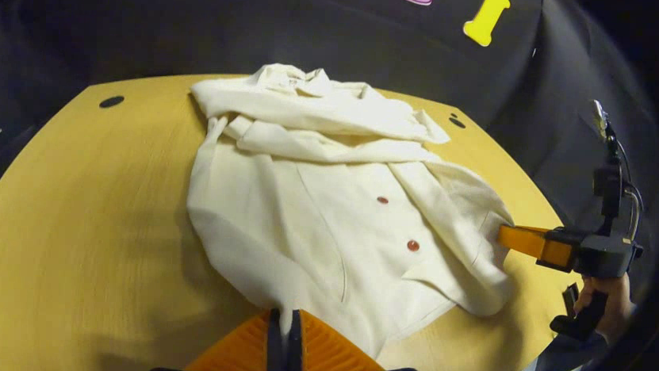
[INFO] Euclidean the cream shirt seen at (x=335, y=226)–pixel (x=400, y=50): 52 cm
[INFO] the cream shirt seen at (x=335, y=226) range from camera: 24 cm
[INFO] distance from pixel (x=183, y=193) to pixel (x=187, y=254): 8 cm
[INFO] pixel (x=136, y=60)/pixel (x=187, y=254) farther from lens: Pixel (x=136, y=60)
[INFO] pixel (x=127, y=98) observed depth: 35 cm
[INFO] pixel (x=400, y=50) depth (from camera): 51 cm
